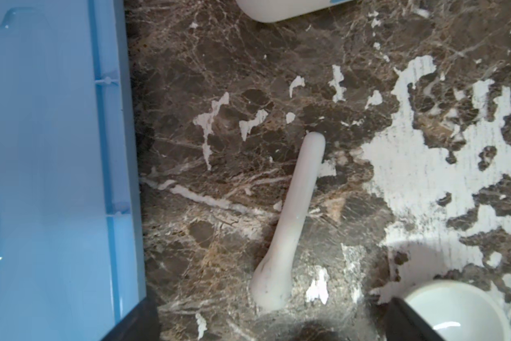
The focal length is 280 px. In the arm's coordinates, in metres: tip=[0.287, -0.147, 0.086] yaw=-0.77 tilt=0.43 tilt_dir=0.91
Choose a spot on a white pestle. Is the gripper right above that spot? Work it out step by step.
White pestle: pixel (270, 285)
Going straight down, the gripper lands at: (272, 248)
Error right in the picture ≈ -0.002 m
Error up in the picture ≈ -0.017 m
Picture right, in the arm's axes = (cos(yaw), sin(yaw)) = (cos(-0.77), sin(-0.77)) = (0.718, -0.696)
Picture up, in the arm's axes = (-sin(yaw), cos(yaw)) = (0.696, 0.718)
Move = error right × picture right + error up × picture up = -0.002 × (0.718, -0.696) + (-0.017) × (0.696, 0.718) = (-0.013, -0.011) m
Goal = tip + move = (0.287, -0.147) + (-0.013, -0.011) = (0.274, -0.158) m
Length of the move = √((-0.013)² + (-0.011)²) = 0.017 m
Lined up (within 0.02 m)? 0.017 < 0.02, so yes
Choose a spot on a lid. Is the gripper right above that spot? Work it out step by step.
Lid: pixel (17, 256)
Going straight down, the gripper lands at: (272, 248)
Error right in the picture ≈ -0.165 m
Error up in the picture ≈ -0.012 m
Picture right, in the arm's axes = (cos(yaw), sin(yaw)) = (cos(-0.77), sin(-0.77)) = (0.718, -0.696)
Picture up, in the arm's axes = (-sin(yaw), cos(yaw)) = (0.696, 0.718)
Move = error right × picture right + error up × picture up = -0.165 × (0.718, -0.696) + (-0.012) × (0.696, 0.718) = (-0.127, 0.106) m
Goal = tip + move = (0.287, -0.147) + (-0.127, 0.106) = (0.160, -0.041) m
Length of the move = √((-0.127)² + 0.106²) = 0.165 m
Lined up (within 0.02 m)? 0.165 ≥ 0.02, so no
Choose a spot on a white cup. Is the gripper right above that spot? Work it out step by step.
White cup: pixel (465, 317)
Going straight down, the gripper lands at: (272, 248)
Error right in the picture ≈ 0.106 m
Error up in the picture ≈ -0.033 m
Picture right, in the arm's axes = (cos(yaw), sin(yaw)) = (cos(-0.77), sin(-0.77)) = (0.718, -0.696)
Picture up, in the arm's axes = (-sin(yaw), cos(yaw)) = (0.696, 0.718)
Move = error right × picture right + error up × picture up = 0.106 × (0.718, -0.696) + (-0.033) × (0.696, 0.718) = (0.053, -0.097) m
Goal = tip + move = (0.287, -0.147) + (0.053, -0.097) = (0.340, -0.244) m
Length of the move = √(0.053² + (-0.097)²) = 0.111 m
Lined up (within 0.02 m)? 0.111 ≥ 0.02, so no
